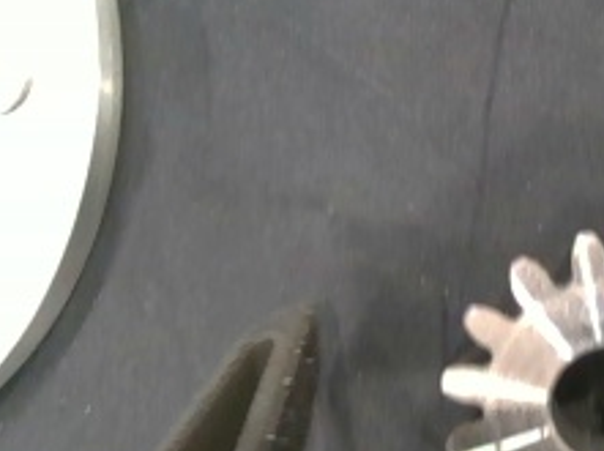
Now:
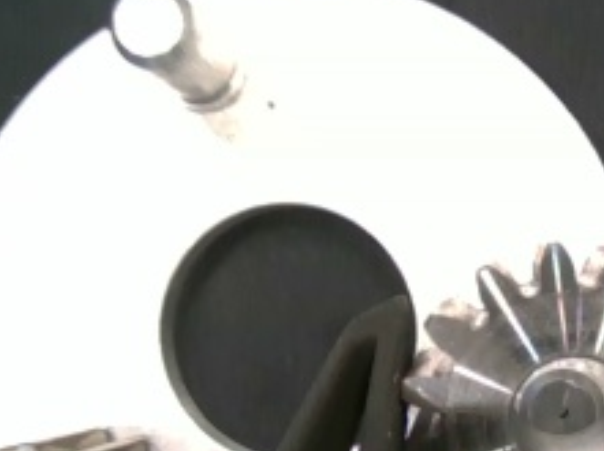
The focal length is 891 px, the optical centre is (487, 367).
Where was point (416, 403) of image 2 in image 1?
on the gripper
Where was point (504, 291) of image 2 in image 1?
moved
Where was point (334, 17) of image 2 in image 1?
out of view
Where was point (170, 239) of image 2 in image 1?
out of view
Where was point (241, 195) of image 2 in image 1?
out of view
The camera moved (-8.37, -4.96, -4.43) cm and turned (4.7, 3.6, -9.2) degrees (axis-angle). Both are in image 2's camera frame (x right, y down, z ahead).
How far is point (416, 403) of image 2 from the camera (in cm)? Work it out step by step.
Match in image 1: it moves with the camera, so can't triangulate
Depth by eye ≈ 10.7 cm
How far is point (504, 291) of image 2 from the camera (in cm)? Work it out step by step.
Match in image 1: it moved, so can't triangulate
Depth by eye ≈ 10.6 cm
